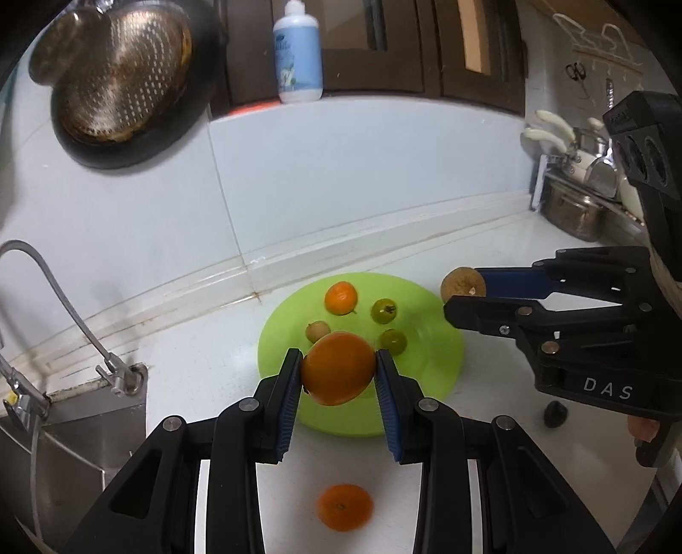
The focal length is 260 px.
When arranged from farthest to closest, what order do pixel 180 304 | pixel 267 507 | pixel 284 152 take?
1. pixel 180 304
2. pixel 284 152
3. pixel 267 507

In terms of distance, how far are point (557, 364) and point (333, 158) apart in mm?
332

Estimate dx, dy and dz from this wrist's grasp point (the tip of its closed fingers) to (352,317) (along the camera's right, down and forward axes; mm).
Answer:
(18, -1, 182)

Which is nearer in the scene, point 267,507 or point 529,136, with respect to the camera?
point 267,507

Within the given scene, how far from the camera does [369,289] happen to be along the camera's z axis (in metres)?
0.335

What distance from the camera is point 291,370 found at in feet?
0.327

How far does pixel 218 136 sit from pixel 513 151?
0.588 metres

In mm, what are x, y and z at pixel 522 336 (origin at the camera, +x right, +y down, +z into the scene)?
(75, 19, 86)

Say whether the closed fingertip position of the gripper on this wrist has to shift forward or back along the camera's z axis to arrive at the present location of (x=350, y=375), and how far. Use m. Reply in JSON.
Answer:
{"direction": "back", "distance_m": 0.030}

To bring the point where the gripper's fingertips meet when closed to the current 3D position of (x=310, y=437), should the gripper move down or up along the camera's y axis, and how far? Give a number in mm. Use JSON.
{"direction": "down", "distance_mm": 98}

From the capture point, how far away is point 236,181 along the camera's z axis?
0.283 m

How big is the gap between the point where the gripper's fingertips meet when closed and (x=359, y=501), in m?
0.114

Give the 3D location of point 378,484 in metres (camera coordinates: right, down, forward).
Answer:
(0.033, 0.159, 0.168)

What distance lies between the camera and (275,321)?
29.7 centimetres

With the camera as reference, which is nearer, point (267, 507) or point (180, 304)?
point (267, 507)

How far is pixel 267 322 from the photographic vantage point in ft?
0.967

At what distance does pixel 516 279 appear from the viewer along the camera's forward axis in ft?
0.403

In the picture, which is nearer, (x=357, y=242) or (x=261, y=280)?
(x=261, y=280)

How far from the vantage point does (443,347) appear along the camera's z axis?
0.253 meters

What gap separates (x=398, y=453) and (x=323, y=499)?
12.9 cm

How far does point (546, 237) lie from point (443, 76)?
407 millimetres

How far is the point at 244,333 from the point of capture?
31.5 centimetres

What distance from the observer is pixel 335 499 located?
139 mm

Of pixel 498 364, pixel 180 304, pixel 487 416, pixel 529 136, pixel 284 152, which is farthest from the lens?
pixel 529 136

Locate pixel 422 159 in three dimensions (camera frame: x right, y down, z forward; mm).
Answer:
(135, -209, 369)

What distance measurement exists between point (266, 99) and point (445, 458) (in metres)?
0.403

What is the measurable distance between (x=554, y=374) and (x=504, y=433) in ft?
0.091
